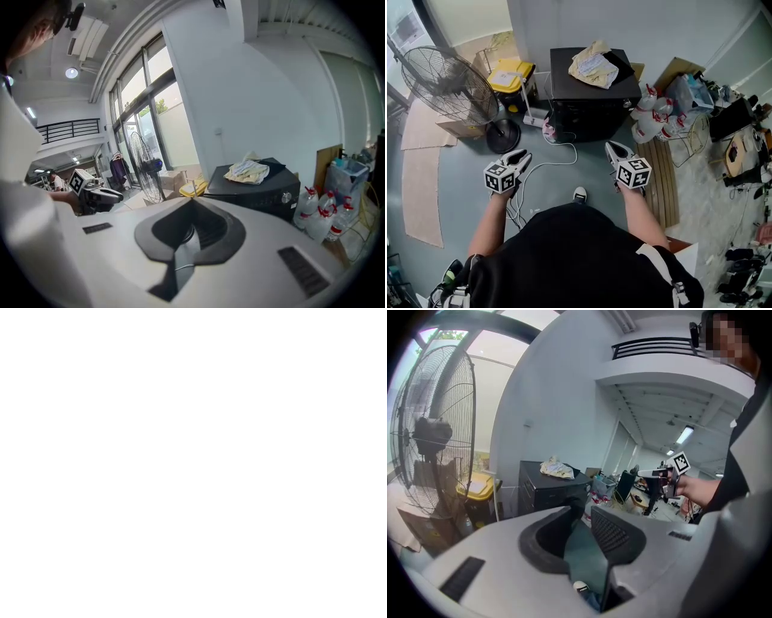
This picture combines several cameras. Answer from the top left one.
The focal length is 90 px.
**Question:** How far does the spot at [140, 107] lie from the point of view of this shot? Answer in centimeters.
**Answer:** Approx. 210.4 cm

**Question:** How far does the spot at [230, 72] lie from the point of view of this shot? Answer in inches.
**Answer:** Approx. 34.5 in

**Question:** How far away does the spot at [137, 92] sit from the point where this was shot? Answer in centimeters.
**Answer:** Approx. 207.4 cm

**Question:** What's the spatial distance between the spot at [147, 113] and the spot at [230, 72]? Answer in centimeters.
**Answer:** Approx. 201.5 cm

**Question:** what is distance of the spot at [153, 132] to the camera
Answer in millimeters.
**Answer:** Approx. 2084 mm

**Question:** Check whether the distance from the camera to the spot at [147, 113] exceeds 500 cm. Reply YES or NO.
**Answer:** NO

